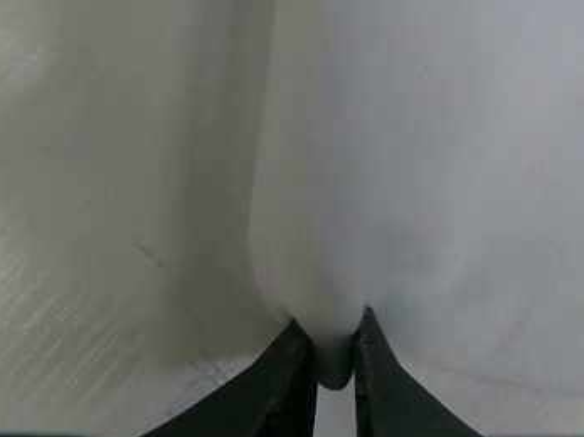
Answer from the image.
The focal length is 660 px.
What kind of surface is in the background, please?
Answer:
A pale, scuffed surface
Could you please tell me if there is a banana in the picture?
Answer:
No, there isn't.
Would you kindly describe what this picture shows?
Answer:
Two dark gripper fingers are pinching a fold of soft white material above a pale, scuffed surface.
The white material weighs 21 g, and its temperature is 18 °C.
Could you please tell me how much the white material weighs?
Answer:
The white material weighs 21 g.
How far in the gripper's pointing direction does the white garment at 546,123 lie beyond the fingertips in centimetres?
Answer:
The forward distance from the fingertips along the approach axis to the white garment at 546,123 is 3.4 cm.
